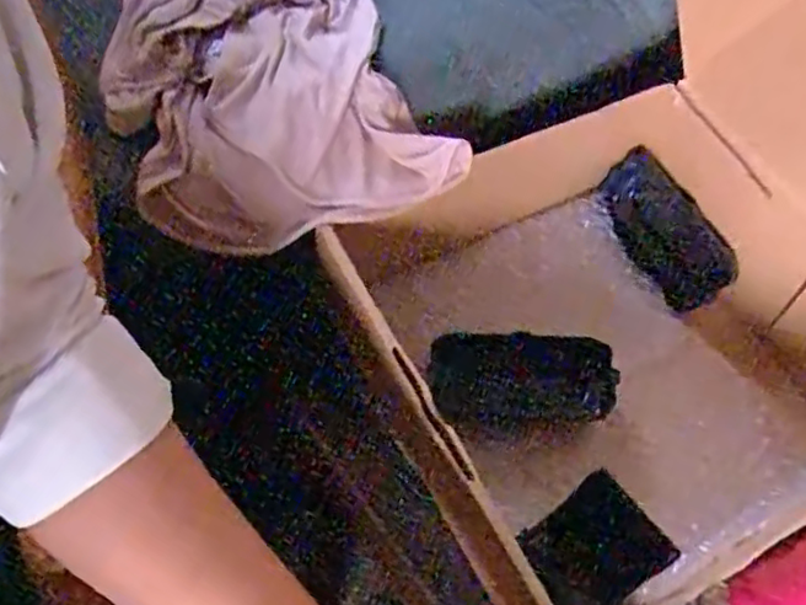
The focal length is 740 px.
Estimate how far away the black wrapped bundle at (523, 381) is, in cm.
46.1
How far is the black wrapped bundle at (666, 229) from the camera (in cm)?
52.1
